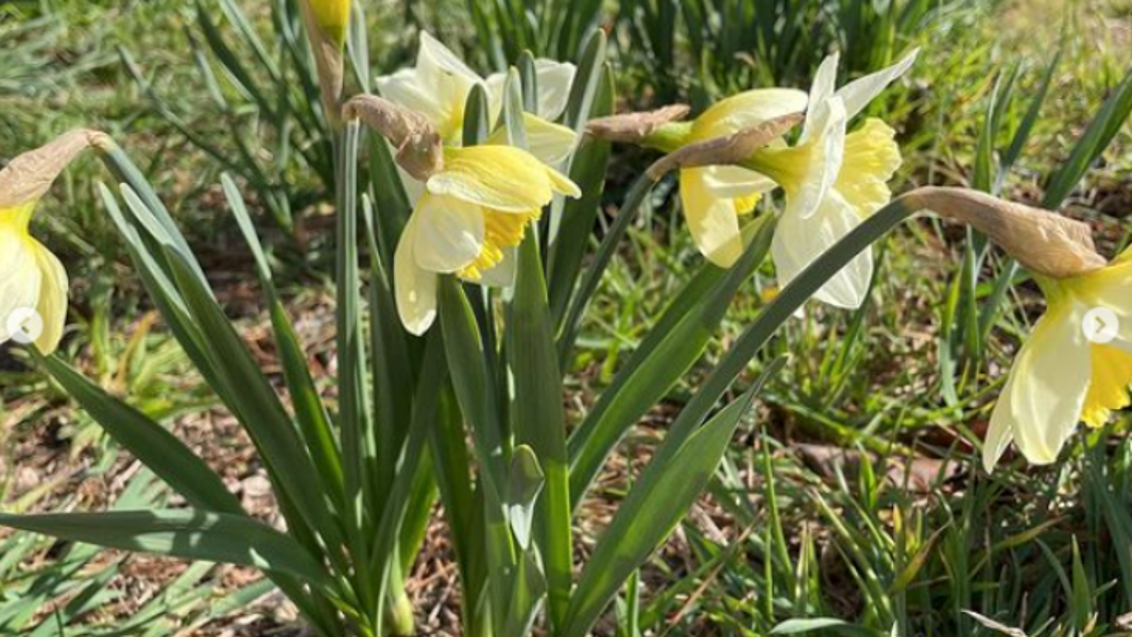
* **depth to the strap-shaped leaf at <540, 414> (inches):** 24.9
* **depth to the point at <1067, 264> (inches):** 21.5
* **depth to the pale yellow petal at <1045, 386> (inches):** 21.7
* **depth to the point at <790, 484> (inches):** 31.9
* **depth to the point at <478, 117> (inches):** 24.4
